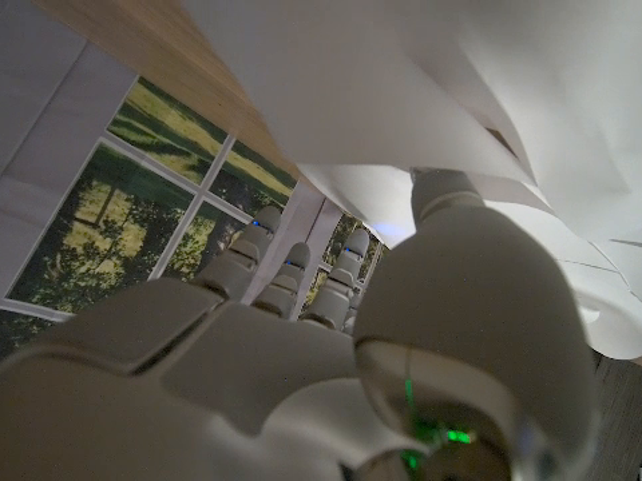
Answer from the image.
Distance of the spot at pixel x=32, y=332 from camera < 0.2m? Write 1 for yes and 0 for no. 0
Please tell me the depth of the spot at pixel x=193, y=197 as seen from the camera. 0.434m
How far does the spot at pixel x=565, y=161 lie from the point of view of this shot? 0.091m
